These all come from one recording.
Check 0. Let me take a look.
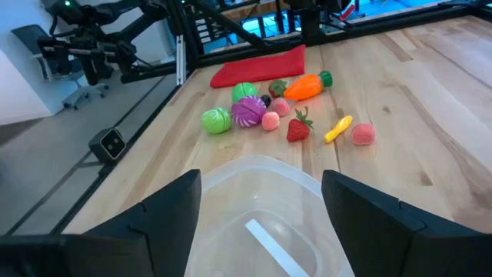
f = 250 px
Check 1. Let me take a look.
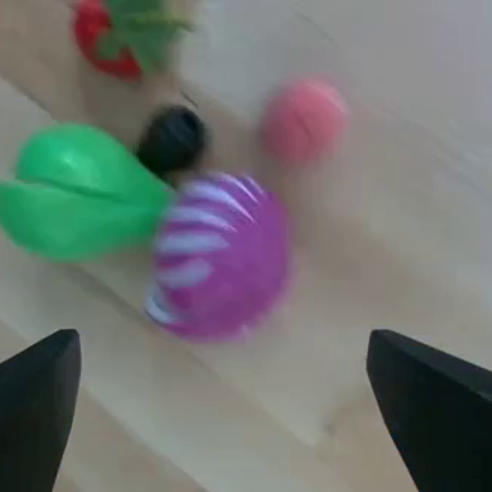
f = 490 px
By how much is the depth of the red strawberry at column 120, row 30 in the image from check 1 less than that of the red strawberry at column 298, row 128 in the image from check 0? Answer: 7.9 inches
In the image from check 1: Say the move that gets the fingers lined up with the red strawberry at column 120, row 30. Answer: 1.4 inches to the left and 2.9 inches up
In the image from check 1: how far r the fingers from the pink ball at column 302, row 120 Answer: 3.3 inches
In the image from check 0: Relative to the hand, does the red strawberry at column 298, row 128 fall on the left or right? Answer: right
